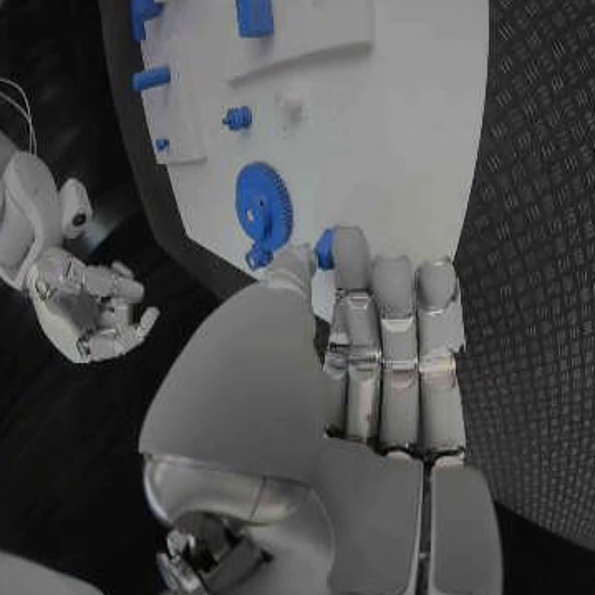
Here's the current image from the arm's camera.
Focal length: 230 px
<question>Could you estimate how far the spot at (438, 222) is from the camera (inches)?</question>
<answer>Around 4 inches.</answer>
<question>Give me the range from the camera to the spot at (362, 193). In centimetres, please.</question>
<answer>About 13 centimetres from the camera.</answer>
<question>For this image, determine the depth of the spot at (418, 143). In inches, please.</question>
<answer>The camera is 4 inches from the spot at (418, 143).</answer>
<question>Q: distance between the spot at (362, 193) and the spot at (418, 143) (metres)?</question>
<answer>About 0.04 metres, straight-line.</answer>
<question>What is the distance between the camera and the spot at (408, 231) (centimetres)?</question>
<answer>About 12 centimetres.</answer>
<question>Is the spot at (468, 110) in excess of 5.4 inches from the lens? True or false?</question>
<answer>False</answer>
